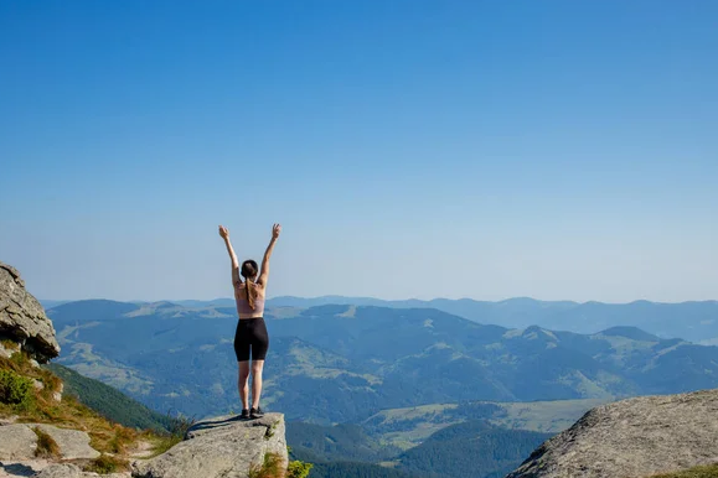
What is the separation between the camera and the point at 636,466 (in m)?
9.60

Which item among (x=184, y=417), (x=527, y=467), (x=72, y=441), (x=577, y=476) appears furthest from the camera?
(x=184, y=417)

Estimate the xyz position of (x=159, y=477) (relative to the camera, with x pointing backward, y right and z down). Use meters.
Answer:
(-11.69, -4.53, 5.42)

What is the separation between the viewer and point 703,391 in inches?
512

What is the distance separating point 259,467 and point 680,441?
898 centimetres

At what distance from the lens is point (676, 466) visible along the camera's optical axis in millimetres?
9412

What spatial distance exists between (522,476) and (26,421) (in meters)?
16.0

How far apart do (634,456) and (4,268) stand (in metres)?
27.3

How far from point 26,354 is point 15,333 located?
44.4 inches

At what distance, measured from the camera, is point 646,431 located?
36.4 feet

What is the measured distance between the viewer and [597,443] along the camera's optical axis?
10926 millimetres

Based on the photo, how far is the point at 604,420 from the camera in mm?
12294

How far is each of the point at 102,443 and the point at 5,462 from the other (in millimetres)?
3425

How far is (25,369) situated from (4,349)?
1.34 metres

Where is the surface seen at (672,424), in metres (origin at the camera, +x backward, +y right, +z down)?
(-11.26, 6.83, 4.04)

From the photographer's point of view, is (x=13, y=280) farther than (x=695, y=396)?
Yes

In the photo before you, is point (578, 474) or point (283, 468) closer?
point (578, 474)

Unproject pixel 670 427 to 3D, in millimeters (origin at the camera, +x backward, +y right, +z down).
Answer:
(-11085, 6676, 4062)

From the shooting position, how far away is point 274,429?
1381 cm

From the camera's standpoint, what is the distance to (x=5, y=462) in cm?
1372

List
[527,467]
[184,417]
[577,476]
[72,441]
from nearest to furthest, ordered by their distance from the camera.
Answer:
[577,476]
[527,467]
[72,441]
[184,417]

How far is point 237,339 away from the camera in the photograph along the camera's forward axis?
14.1 metres

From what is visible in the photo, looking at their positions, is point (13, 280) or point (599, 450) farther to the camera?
point (13, 280)
